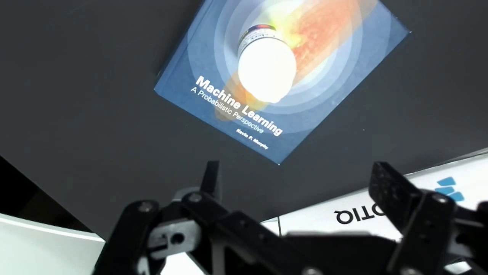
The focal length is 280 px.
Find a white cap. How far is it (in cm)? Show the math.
Position in the image: (267, 70)
Endpoints: (245, 46), (289, 90)
Apparent span = √((289 - 245)² + (90 - 46)²) = 62 px
Real span ≈ 5.4 cm
Depth = focal length × real span / apparent span = 280 × 5.4 / 62 = 24.4 cm
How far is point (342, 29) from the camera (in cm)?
31.7
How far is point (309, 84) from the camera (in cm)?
35.3
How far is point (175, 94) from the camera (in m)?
0.353
